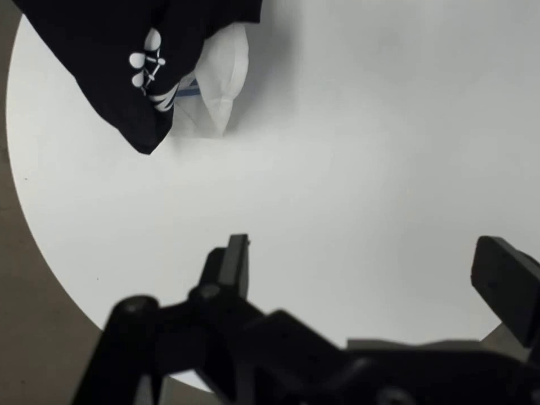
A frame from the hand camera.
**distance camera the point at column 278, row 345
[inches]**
3.5 inches.

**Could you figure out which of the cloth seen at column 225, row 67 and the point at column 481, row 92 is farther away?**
The point at column 481, row 92.

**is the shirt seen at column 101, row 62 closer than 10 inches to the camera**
Nope.

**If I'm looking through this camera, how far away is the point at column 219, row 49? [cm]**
40.3 centimetres.

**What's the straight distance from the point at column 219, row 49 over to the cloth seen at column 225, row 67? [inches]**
0.8 inches.

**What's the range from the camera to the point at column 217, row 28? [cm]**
39.6 centimetres.

